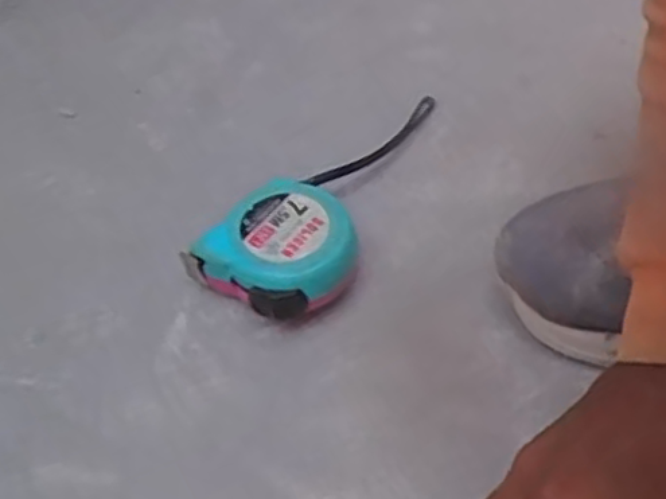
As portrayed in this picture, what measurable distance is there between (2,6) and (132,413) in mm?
375

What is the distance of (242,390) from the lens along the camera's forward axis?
45.8cm

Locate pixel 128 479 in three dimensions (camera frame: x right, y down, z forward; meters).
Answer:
(-0.104, 0.118, 0.430)

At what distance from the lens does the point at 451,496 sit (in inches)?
16.56

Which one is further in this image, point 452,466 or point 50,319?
point 50,319

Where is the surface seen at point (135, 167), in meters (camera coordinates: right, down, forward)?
(-0.130, -0.054, 0.559)

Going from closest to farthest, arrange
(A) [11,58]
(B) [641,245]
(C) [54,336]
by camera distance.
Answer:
(B) [641,245]
(C) [54,336]
(A) [11,58]

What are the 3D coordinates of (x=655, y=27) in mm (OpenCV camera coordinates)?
(148, -102, 373)

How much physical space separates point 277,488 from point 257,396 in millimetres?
54

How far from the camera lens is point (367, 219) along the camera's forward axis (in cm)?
52.2

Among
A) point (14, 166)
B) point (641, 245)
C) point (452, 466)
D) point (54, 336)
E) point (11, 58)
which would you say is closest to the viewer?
point (641, 245)

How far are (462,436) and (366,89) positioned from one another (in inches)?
10.68

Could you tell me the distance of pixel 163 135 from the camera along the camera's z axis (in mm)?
576

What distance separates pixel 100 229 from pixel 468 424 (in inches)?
10.07

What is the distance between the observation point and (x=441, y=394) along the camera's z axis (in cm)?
45.7

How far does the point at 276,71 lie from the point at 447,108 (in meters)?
0.129

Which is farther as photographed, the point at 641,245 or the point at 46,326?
the point at 46,326

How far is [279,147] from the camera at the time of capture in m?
0.565

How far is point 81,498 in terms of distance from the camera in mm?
424

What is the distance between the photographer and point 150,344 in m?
0.477

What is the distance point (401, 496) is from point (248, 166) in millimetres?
247

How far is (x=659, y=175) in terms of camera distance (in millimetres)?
351

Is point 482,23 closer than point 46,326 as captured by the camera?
No
